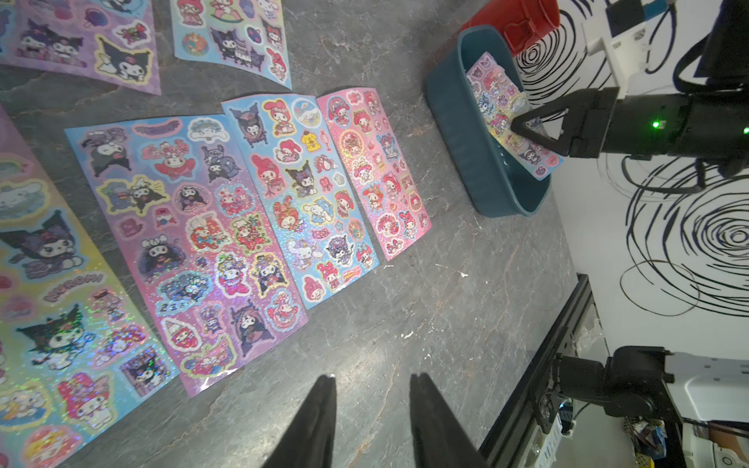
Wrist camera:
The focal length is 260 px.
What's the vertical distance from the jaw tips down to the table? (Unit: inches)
5.3

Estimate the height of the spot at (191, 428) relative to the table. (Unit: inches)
0.0

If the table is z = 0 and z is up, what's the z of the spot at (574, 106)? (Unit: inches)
5.5

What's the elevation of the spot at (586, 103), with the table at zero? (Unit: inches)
5.9

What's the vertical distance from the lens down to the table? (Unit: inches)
8.5

